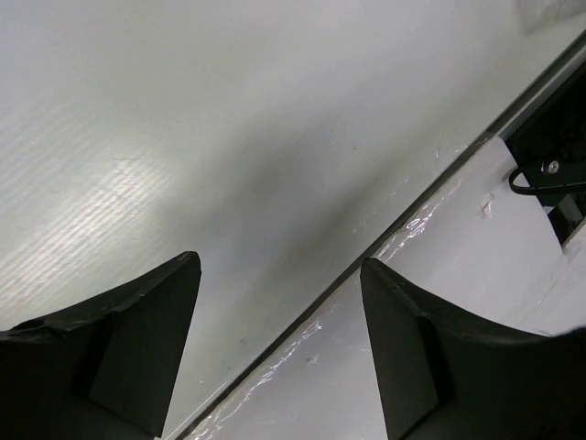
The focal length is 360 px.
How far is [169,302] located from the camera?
0.369 feet

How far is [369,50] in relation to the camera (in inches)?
9.63

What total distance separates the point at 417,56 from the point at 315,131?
95 millimetres

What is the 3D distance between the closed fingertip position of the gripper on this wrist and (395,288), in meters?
0.056

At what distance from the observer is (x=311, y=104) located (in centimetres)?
23.8

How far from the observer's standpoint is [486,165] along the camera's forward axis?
0.273 metres

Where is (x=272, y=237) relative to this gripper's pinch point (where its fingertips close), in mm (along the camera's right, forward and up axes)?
(-8, 91, 7)

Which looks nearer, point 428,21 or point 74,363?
point 74,363

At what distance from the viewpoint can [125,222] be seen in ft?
0.707

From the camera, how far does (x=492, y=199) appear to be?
0.279 m

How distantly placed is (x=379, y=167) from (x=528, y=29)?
16.6 cm

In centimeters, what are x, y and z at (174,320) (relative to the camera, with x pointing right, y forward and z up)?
(-3.9, 11.7, -3.2)

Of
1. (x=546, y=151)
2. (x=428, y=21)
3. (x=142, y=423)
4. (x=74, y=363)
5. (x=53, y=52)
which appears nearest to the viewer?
(x=74, y=363)

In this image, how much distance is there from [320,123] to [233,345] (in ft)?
0.524

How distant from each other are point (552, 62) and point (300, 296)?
0.899 ft

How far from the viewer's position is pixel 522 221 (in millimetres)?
289

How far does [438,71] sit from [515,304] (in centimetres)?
20.0

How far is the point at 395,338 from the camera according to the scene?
0.104 meters

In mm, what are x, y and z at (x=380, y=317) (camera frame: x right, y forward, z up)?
(29, 119, -31)

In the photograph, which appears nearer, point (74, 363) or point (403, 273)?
point (74, 363)

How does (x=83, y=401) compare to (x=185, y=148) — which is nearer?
(x=83, y=401)

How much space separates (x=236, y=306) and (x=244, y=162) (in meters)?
0.094

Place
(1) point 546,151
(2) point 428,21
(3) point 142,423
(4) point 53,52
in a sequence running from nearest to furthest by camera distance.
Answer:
(3) point 142,423
(4) point 53,52
(2) point 428,21
(1) point 546,151

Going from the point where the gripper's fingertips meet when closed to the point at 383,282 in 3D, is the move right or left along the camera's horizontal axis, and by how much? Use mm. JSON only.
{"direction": "right", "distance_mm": 35}

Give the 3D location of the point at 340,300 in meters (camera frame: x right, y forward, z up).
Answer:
(0.034, 0.256, -0.055)

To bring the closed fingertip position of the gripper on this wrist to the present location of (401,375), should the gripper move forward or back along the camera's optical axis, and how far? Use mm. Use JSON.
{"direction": "back", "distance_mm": 52}

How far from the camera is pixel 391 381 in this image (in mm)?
106
